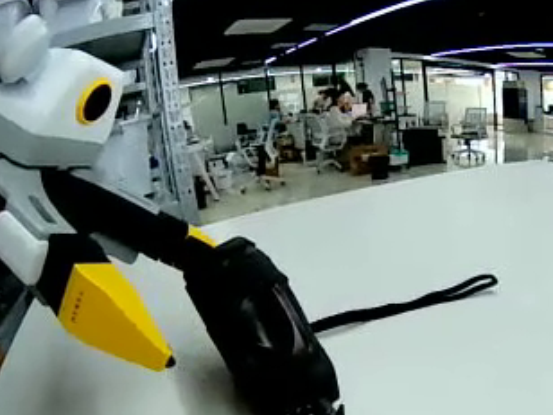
**Question:** Between the spot at (x=18, y=230) and the black umbrella at (x=272, y=327), which is further from where the shot was taken? Answer in a sentence.
**Answer:** The black umbrella at (x=272, y=327) lies farther out.

**Question:** Depth to the spot at (x=245, y=247), please. Tell me briefly.
**Answer:** 18.8 centimeters or so.

**Question:** The spot at (x=482, y=313) vs the spot at (x=489, y=390), which is nearer the lens? Tell me briefly.
**Answer:** The spot at (x=489, y=390), it seems.

**Question:** Work out how much farther the spot at (x=460, y=112) lies from the camera than the spot at (x=252, y=315) does. Tell me briefly.
**Answer:** 503.2 centimeters, approximately.

**Question:** What's the depth to the spot at (x=162, y=8)? Answer in a sentence.
**Answer:** Its depth is about 89.8 centimeters.

**Question:** How far apart are the spot at (x=460, y=112) and the black umbrella at (x=272, y=327) in real space, point to point? Tell me briefly.
**Answer:** Roughly 594.4 centimeters.

